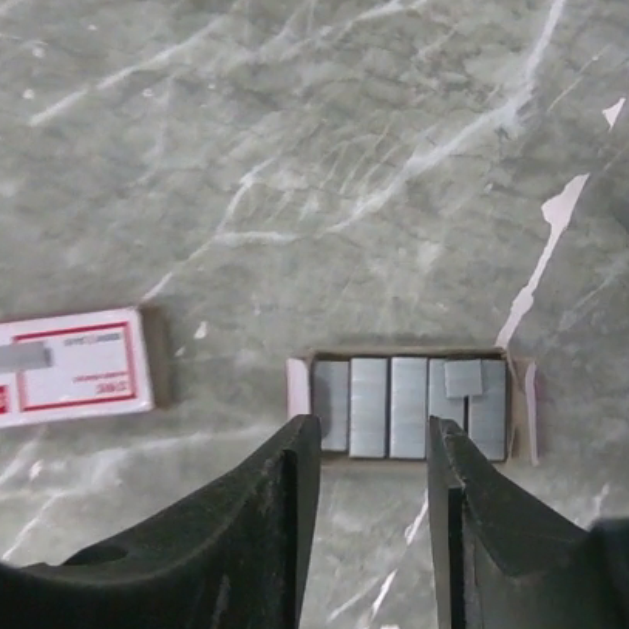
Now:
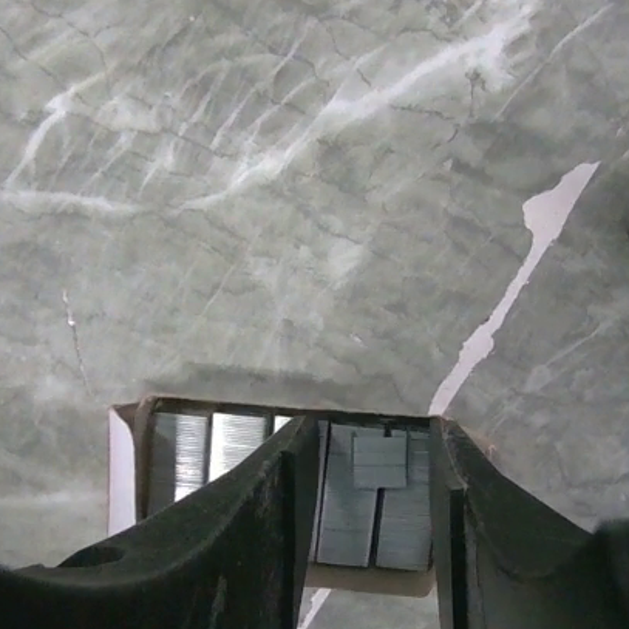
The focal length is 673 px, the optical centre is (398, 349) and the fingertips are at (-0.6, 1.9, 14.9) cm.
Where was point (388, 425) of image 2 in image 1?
[467, 359]
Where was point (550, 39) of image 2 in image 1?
[546, 102]
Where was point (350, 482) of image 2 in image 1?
[443, 394]
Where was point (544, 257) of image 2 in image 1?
[560, 238]
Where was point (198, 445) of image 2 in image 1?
[343, 381]
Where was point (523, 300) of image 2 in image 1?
[549, 268]
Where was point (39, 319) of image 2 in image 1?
[238, 312]
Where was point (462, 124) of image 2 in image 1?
[496, 161]
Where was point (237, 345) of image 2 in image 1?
[363, 316]
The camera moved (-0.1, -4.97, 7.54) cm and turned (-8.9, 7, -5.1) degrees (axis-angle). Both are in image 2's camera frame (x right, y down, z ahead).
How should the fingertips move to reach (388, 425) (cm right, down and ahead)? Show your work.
Match in image 1: (467, 359)
Lens distortion: small
Corrected for the turn = (467, 359) rotated by (8.9, -7, 5.1) degrees = (388, 257)
Parallax in y = 257 - 425 = -168 px
Pixels from centre = 257 - 349 = -92 px
Depth = (focal length * move down - pixels from centre * move ahead) / parallax = (673 * (-4.97) - (-92) * 7.54) / (-168) = (-3344.81 - (-693.68)) / (-168) = -2651.13 / (-168) = 15.8 cm
Right of the camera = (x - centre x) * depth / focal length = (388 - 398) * 15.8 / 673 = -0.2 cm
Down from the camera = (y - centre y) * depth / focal length = (425 - 349) * 15.8 / 673 = 1.8 cm
Offset = (right, down, depth) - fingertips = (-0.2, 1.8, 15.8) - (-0.6, 1.9, 14.9) = (0.4, -0.1, 0.9) cm
Between the fingers? maybe
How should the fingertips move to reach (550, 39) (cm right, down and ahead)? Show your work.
Match in image 1: (546, 102)
Lens distortion: small
Corrected for the turn = (546, 102) rotated by (8.9, -7, 5.1) degrees = (496, -6)
Parallax in x = 496 - 550 = -54 px
Pixels from centre = 496 - 398 = 98 px
Depth = (focal length * move right - pixels from centre * move ahead) / parallax = (673 * (-0.1) - 98 * 7.54) / (-54) = (-67.3 - 738.92) / (-54) = -806.22 / (-54) = 14.9 cm
Right of the camera = (x - centre x) * depth / focal length = (550 - 398) * 14.9 / 673 = 3.4 cm
Down from the camera = (y - centre y) * depth / focal length = (39 - 349) * 14.9 / 673 = -6.9 cm
Offset = (right, down, depth) - fingertips = (3.4, -6.9, 14.9) - (-0.6, 1.9, 14.9) = (4.0, -8.8, 0.0) cm
Between the fingers? no
